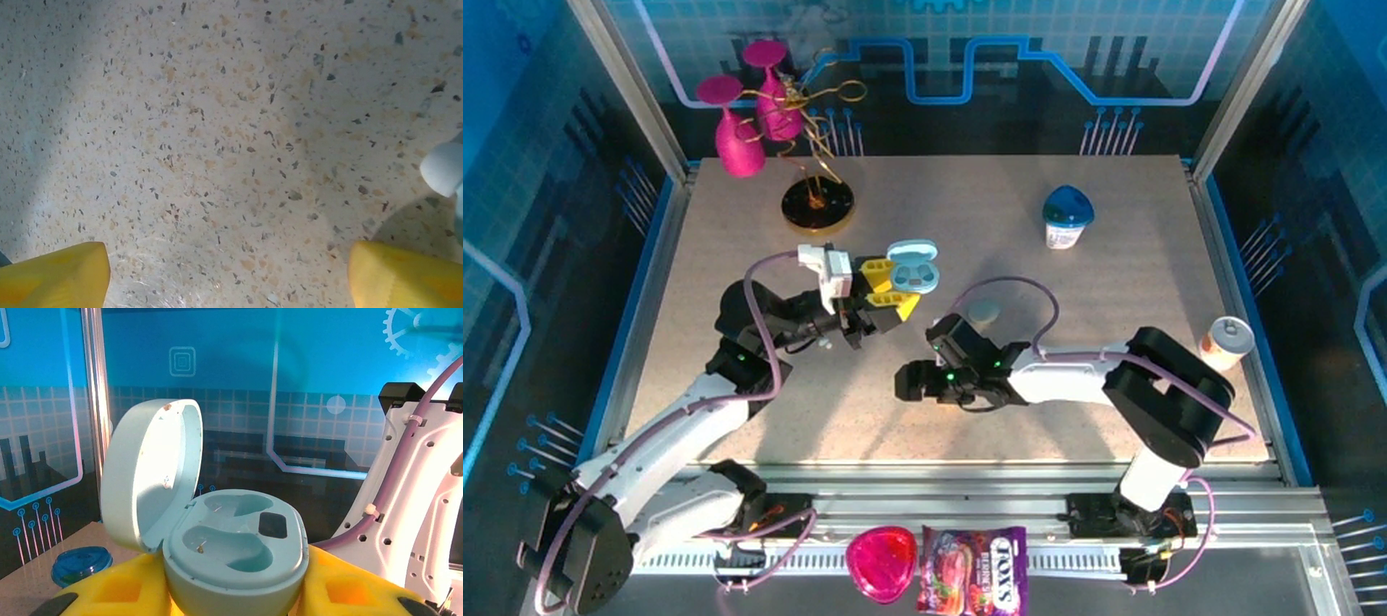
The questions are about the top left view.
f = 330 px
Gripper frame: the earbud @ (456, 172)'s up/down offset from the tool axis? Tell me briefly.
3.4 cm up relative to the gripper axis.
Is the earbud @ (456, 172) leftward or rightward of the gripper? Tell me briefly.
I'm going with right.
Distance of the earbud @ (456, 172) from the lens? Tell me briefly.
Around 7.2 cm.
